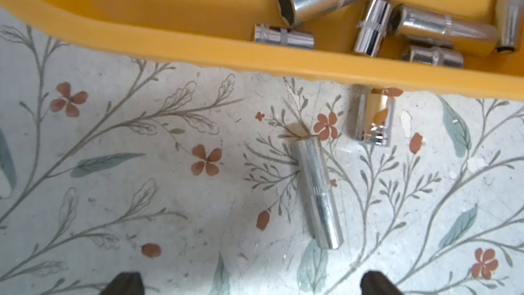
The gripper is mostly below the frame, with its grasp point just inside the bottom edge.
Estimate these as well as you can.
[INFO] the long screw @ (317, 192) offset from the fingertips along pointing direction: 0.04 meters
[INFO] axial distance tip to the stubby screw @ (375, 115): 0.06 meters
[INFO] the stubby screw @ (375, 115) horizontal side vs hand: right
